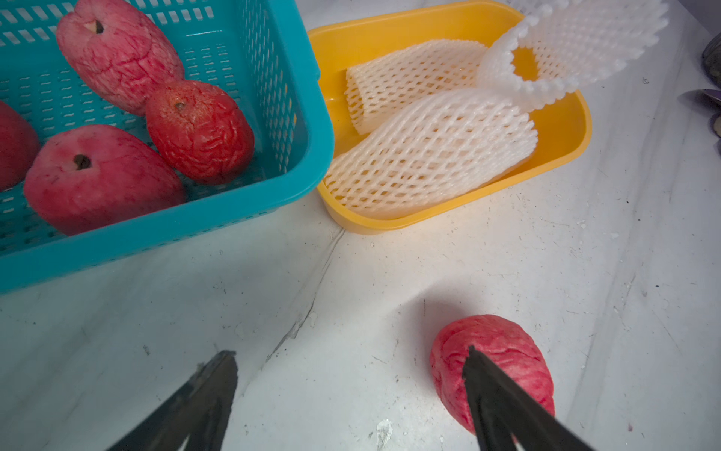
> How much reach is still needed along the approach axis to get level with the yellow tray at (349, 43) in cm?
19.5 cm.
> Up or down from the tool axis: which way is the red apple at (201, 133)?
Up.
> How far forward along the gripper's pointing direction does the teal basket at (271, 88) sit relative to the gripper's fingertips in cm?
14.0 cm.
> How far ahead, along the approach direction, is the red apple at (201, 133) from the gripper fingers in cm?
11.3 cm.
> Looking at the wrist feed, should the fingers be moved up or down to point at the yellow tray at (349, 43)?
Up.
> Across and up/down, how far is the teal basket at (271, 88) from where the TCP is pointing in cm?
5.9 cm left, then 8.6 cm up.
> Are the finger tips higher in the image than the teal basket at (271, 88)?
No.
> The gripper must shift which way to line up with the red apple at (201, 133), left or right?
Left.
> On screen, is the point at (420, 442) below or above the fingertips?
Below.
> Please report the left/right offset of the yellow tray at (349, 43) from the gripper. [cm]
0.4 cm left.
